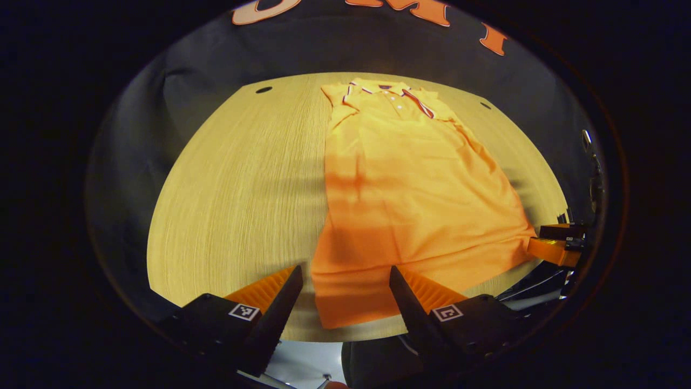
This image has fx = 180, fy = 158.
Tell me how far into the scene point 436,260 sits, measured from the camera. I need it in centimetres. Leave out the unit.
15.6
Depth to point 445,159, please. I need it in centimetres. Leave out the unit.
23.3
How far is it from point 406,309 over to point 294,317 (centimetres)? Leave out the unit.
11.8
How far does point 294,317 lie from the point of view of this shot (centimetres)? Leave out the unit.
13.2
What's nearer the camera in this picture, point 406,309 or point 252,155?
point 406,309
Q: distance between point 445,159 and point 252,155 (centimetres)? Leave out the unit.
31.4
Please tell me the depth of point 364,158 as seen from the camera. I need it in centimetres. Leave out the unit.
22.9
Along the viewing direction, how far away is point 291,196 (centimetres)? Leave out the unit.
21.1
